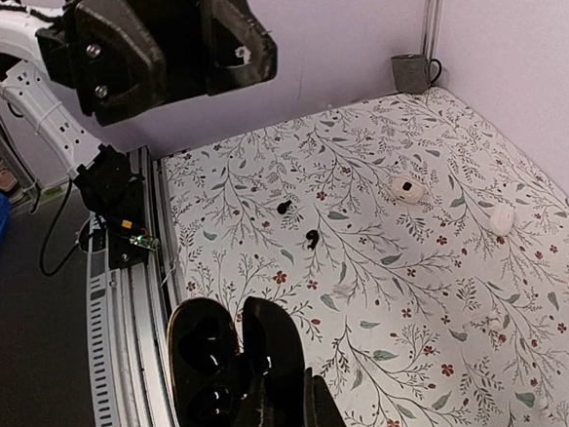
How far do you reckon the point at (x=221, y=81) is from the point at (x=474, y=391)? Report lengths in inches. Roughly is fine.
Approximately 16 inches

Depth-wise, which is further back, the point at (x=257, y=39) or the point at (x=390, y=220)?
The point at (x=390, y=220)

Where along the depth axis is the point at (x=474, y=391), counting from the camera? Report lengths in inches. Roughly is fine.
Approximately 13 inches

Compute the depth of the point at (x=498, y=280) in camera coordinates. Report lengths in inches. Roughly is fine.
Approximately 16 inches

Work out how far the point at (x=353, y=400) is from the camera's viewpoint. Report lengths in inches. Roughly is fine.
Approximately 13 inches

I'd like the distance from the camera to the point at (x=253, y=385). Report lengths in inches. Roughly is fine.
Approximately 3 inches

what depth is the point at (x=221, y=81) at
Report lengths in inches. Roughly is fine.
Approximately 7 inches

